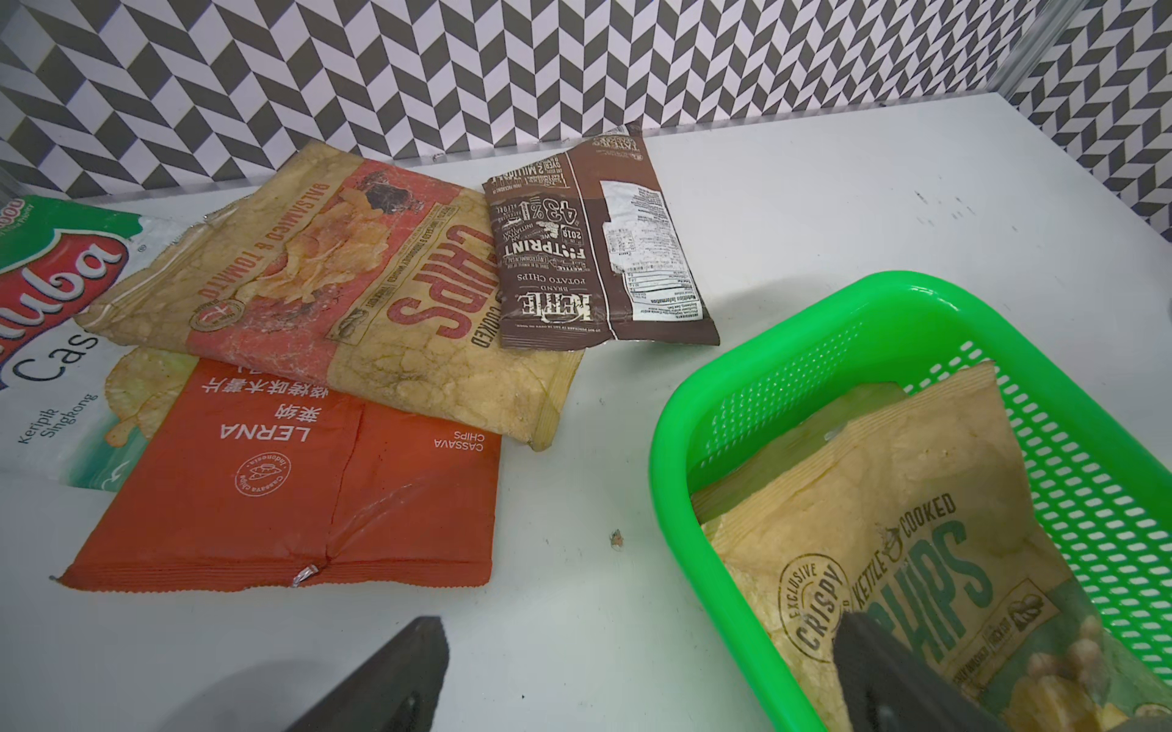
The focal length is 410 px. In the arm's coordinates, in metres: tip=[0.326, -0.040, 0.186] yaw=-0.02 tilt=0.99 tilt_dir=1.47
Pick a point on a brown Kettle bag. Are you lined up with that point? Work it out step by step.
Brown Kettle bag: at (590, 254)
Where the gripper would land if lowered straight down: (584, 631)
Error right in the picture ≈ -0.005 m
Error up in the picture ≈ 0.242 m
Picture right, in the arm's axes = (cos(yaw), sin(yaw)) = (cos(-0.02), sin(-0.02)) = (1.000, -0.020)
Picture up, in the arm's axes = (-sin(yaw), cos(yaw)) = (0.020, 1.000)
Move = error right * picture right + error up * picture up = -0.005 * (1.000, -0.020) + 0.242 * (0.020, 1.000) = (0.000, 0.242) m
Target = tip + move = (0.326, -0.040) + (0.000, 0.242) = (0.326, 0.202) m
Distance to move = sqrt(0.000^2 + 0.242^2) = 0.242 m
Lined up (within 0.02 m)? 0.242 >= 0.02, so no
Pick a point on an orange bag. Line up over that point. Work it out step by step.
Orange bag: at (285, 495)
Where the gripper would land if lowered straight down: (584, 631)
Error right in the picture ≈ -0.169 m
Error up in the picture ≈ 0.061 m
Picture right, in the arm's axes = (cos(yaw), sin(yaw)) = (cos(-0.02), sin(-0.02)) = (1.000, -0.020)
Picture up, in the arm's axes = (-sin(yaw), cos(yaw)) = (0.020, 1.000)
Move = error right * picture right + error up * picture up = -0.169 * (1.000, -0.020) + 0.061 * (0.020, 1.000) = (-0.168, 0.064) m
Target = tip + move = (0.326, -0.040) + (-0.168, 0.064) = (0.158, 0.024) m
Distance to move = sqrt((-0.168)^2 + 0.064^2) = 0.180 m
Already lined up (within 0.02 m)? 0.180 >= 0.02, so no
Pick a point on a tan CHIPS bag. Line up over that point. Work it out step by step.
Tan CHIPS bag: at (889, 538)
Where the gripper would land if lowered straight down: (584, 631)
Error right in the picture ≈ 0.163 m
Error up in the picture ≈ 0.041 m
Picture right, in the arm's axes = (cos(yaw), sin(yaw)) = (cos(-0.02), sin(-0.02)) = (1.000, -0.020)
Picture up, in the arm's axes = (-sin(yaw), cos(yaw)) = (0.020, 1.000)
Move = error right * picture right + error up * picture up = 0.163 * (1.000, -0.020) + 0.041 * (0.020, 1.000) = (0.164, 0.038) m
Target = tip + move = (0.326, -0.040) + (0.164, 0.038) = (0.490, -0.002) m
Distance to move = sqrt(0.164^2 + 0.038^2) = 0.168 m
Already lined up (within 0.02 m)? 0.168 >= 0.02, so no
